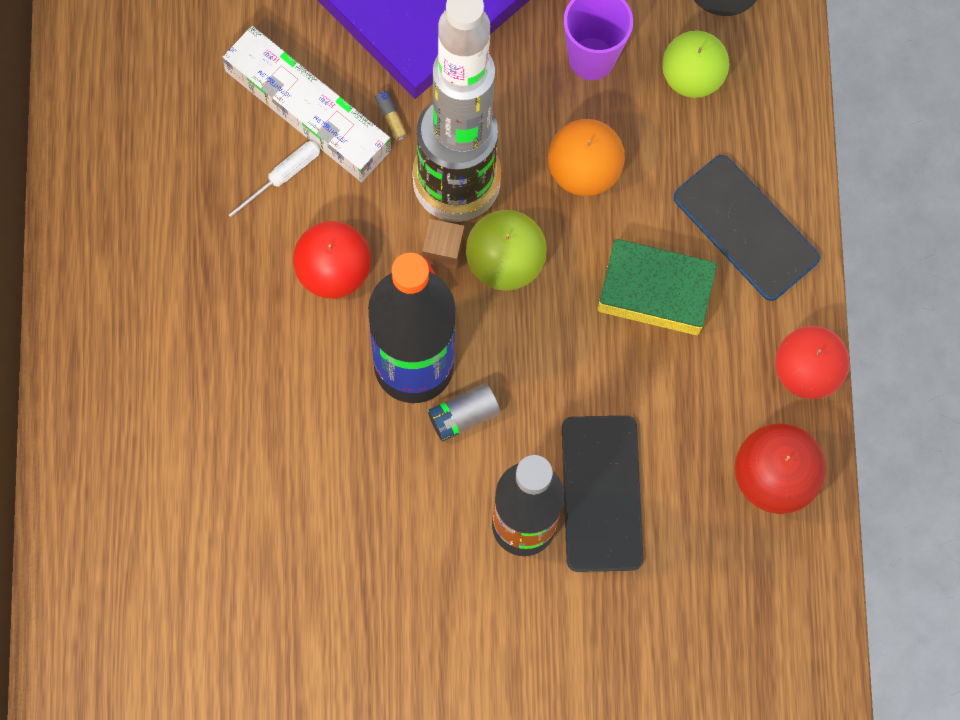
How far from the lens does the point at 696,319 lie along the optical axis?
6.844 feet

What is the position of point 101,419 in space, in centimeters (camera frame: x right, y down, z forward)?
(-35.7, 5.6, 208.6)

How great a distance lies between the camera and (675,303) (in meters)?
2.090

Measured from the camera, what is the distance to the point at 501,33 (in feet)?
7.202

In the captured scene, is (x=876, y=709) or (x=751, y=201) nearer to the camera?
(x=751, y=201)

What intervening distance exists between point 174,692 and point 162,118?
0.560 m

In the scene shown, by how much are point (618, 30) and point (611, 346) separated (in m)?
0.309

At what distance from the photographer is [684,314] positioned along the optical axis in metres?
2.087

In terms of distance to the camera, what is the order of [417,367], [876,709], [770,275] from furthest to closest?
1. [876,709]
2. [770,275]
3. [417,367]

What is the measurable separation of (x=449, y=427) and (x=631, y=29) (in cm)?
41.6

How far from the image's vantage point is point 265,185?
2.139 metres

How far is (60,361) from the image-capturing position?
82.67 inches

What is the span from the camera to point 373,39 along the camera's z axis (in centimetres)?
215.8

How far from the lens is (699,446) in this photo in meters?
2.090

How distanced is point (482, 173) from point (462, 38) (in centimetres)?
27.8

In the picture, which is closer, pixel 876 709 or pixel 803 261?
pixel 803 261

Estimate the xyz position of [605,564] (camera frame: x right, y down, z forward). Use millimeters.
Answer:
(116, 189, 2051)

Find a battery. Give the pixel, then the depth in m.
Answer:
(391, 116), 2.155 m
